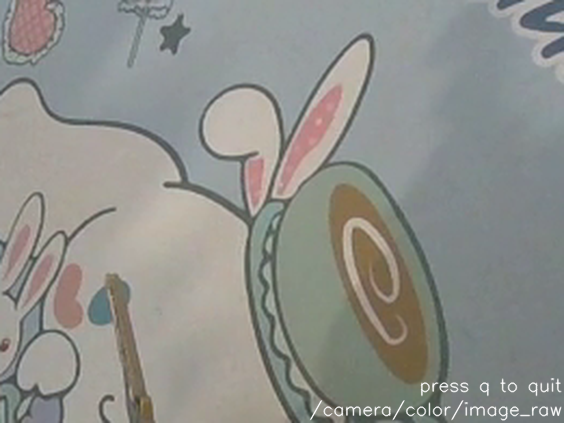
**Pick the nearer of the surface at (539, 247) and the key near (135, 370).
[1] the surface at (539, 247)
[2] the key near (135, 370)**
1

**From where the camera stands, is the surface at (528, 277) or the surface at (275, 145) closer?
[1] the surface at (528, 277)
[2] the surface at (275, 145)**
1

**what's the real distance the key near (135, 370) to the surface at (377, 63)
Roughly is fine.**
2 inches

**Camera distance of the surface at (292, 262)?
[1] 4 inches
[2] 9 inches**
1

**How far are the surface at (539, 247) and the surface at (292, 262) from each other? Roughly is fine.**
1 inch

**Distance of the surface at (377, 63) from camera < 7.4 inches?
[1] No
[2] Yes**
2

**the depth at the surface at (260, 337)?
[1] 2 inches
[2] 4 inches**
2

